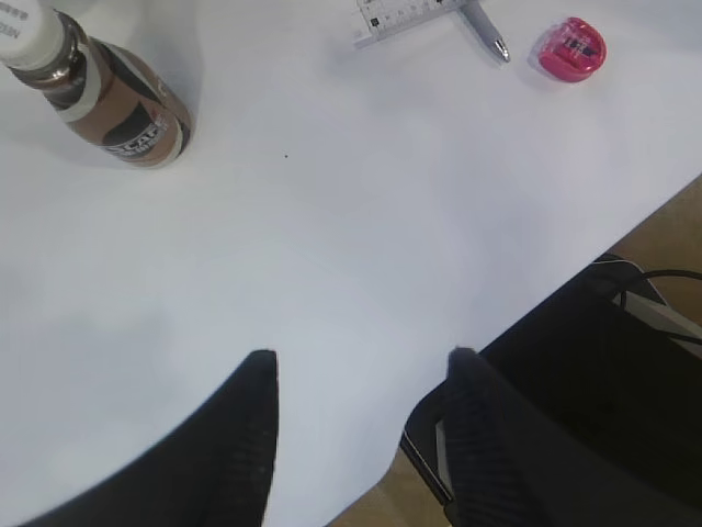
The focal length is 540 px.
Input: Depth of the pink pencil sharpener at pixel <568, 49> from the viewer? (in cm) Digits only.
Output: 37.6
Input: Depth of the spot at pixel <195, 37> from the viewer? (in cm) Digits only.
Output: 39.6
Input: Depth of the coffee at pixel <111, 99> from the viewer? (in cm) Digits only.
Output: 28.6
